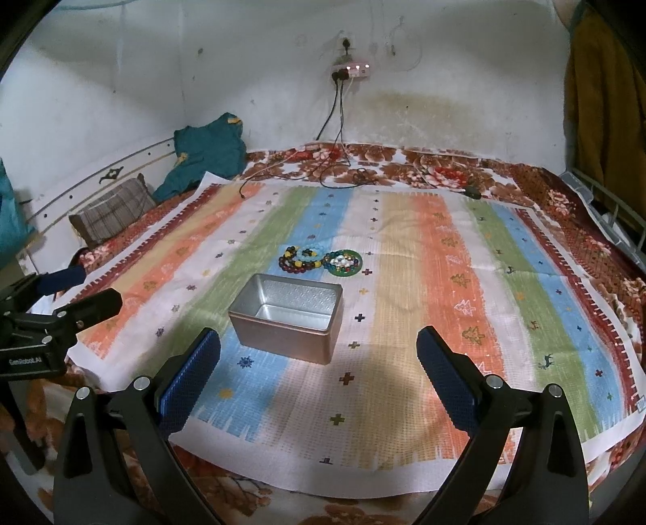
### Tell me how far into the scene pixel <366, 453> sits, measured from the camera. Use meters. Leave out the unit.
0.199

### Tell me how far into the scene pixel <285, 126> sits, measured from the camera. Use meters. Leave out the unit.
1.087

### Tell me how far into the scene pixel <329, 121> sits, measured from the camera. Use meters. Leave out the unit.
1.026

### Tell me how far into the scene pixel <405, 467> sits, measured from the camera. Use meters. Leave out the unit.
0.178

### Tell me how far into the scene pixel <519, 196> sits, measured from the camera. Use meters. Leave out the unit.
0.729

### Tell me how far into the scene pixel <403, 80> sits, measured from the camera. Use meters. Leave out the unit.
0.819

